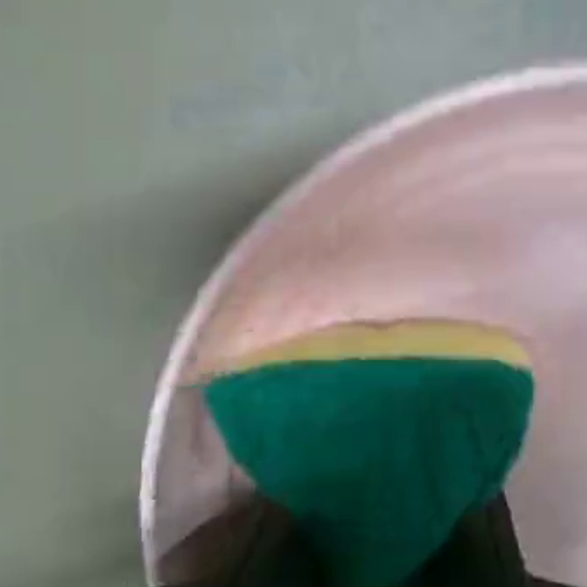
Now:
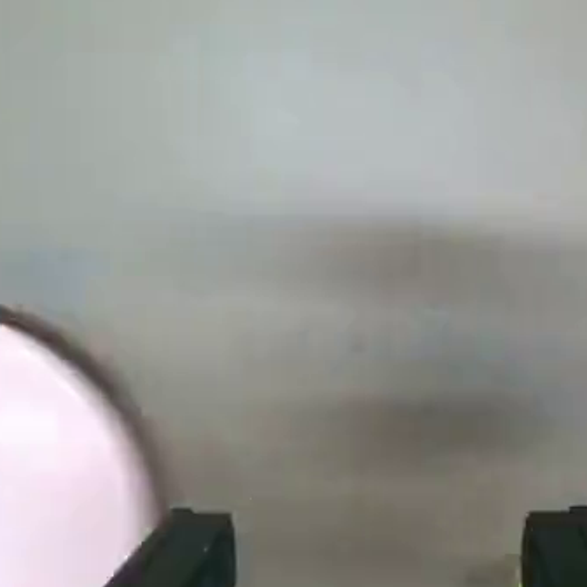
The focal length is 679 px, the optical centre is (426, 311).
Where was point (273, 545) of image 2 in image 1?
out of view
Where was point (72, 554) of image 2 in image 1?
out of view
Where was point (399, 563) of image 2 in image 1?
out of view
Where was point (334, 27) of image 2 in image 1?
out of view
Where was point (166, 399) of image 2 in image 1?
out of view
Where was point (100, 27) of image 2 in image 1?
out of view
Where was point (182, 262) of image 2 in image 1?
out of view
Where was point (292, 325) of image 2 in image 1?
out of view
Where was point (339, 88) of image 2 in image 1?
out of view
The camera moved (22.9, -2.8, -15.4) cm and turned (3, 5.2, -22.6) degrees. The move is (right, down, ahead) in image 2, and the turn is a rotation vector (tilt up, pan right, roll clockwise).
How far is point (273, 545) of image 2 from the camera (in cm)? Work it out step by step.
Same point in image 1: out of view, so can't triangulate
Estimated depth: about 33.2 cm
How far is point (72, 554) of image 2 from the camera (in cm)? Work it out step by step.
Same point in image 1: out of view, so can't triangulate
Estimated depth: about 32.5 cm
